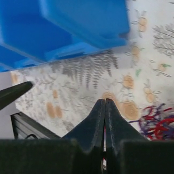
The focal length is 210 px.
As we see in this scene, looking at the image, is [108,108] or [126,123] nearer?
[126,123]

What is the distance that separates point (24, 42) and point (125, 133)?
0.848 ft

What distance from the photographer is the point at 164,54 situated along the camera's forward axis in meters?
0.221

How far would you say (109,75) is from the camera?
30.3cm

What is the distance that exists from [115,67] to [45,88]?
24.5cm

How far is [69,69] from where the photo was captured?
389 millimetres

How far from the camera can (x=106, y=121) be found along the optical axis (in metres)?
0.102

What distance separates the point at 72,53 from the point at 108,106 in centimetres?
15.7

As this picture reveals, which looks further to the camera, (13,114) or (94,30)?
(13,114)

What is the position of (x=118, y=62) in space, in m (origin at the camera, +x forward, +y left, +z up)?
(0.282, -0.043, 0.033)

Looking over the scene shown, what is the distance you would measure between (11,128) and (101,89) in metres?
0.544

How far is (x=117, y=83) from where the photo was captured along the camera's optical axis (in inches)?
11.55

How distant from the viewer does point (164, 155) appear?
3.2cm

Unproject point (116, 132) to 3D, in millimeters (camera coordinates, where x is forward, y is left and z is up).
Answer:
(87, -12, -19)

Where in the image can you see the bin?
(43, 5)

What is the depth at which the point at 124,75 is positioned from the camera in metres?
0.279

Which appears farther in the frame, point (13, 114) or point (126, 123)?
point (13, 114)

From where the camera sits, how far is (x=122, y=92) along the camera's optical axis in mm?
288
